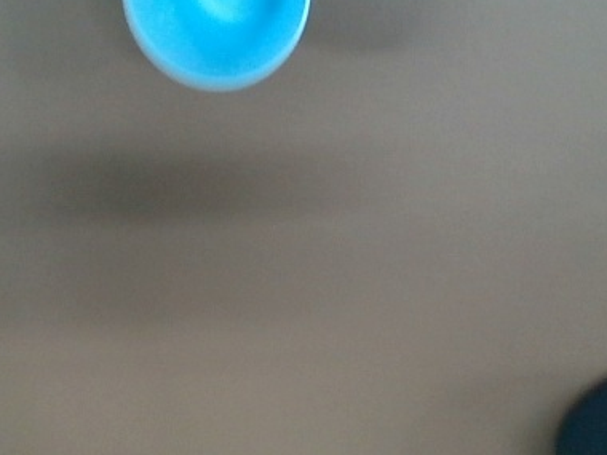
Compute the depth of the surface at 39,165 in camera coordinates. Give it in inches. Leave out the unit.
14.8

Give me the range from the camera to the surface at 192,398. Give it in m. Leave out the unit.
0.460

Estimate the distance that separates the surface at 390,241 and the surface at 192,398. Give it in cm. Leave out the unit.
19.5

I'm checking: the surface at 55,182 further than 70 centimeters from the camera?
nope

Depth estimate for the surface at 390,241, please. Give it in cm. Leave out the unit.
39.7

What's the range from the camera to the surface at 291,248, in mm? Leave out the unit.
400

